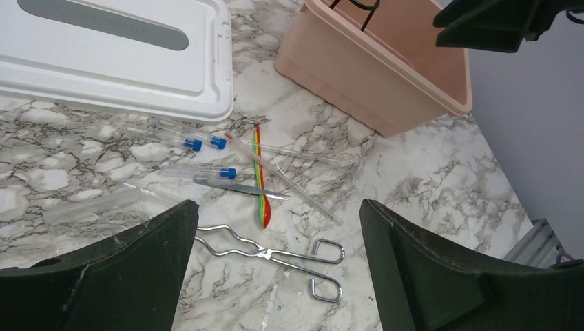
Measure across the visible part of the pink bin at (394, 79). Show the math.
Physical span: about 30.3 cm
Edges: (275, 68), (468, 68)
Span in the image = 468 - 275 = 193 px
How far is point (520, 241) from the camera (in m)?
0.634
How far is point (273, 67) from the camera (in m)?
0.469
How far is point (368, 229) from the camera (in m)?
0.137
